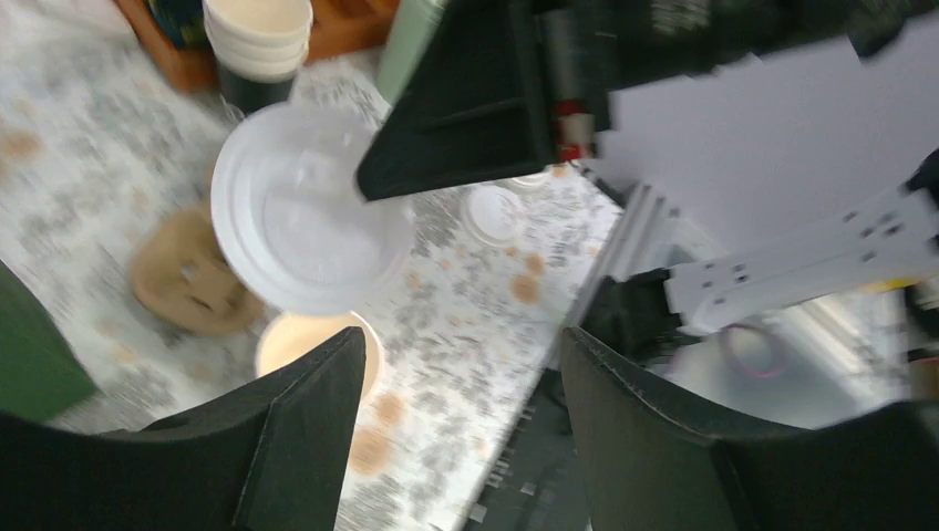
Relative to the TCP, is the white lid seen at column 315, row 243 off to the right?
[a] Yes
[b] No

b

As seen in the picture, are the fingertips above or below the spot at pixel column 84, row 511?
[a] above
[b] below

a

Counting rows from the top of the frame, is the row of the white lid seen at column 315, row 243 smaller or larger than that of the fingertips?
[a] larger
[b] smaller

b

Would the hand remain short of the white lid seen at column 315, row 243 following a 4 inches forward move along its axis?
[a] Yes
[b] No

b

